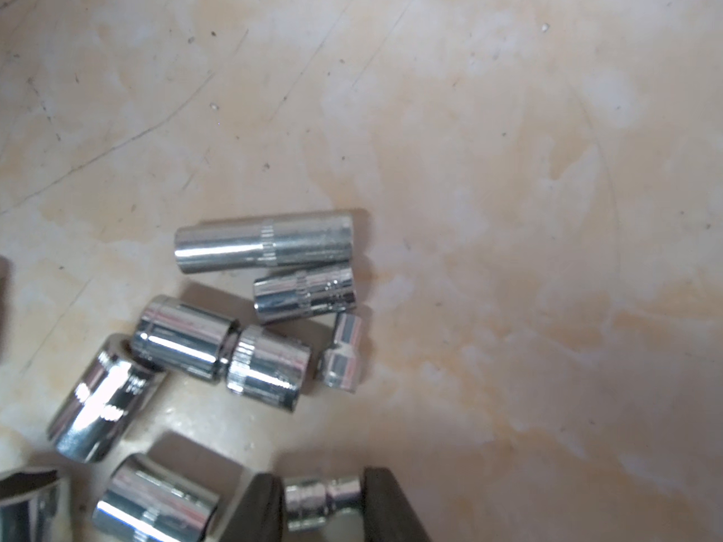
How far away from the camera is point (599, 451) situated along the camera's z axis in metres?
0.104

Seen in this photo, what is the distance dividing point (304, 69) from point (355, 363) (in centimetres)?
7.9

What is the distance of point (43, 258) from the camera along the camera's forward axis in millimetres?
98

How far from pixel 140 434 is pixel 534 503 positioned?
10.6 centimetres

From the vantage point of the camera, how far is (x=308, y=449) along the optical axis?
9.9cm

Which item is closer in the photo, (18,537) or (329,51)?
(18,537)

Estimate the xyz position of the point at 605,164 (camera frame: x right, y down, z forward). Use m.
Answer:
(0.065, -0.027, 0.112)

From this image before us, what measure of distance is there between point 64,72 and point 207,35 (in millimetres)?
45

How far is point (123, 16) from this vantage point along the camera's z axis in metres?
0.108

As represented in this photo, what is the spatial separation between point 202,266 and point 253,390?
0.033 m

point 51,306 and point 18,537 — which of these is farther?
point 51,306

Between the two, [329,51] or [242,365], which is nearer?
[242,365]

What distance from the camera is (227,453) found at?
9.7 centimetres

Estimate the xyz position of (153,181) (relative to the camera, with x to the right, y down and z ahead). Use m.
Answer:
(-0.061, -0.024, 0.103)

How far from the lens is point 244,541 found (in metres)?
0.070

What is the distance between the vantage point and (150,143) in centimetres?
10.4

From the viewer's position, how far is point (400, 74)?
0.111 metres

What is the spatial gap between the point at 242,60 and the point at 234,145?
0.079ft

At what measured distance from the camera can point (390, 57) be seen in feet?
0.366

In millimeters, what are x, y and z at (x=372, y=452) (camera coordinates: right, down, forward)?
(3, 45, 100)
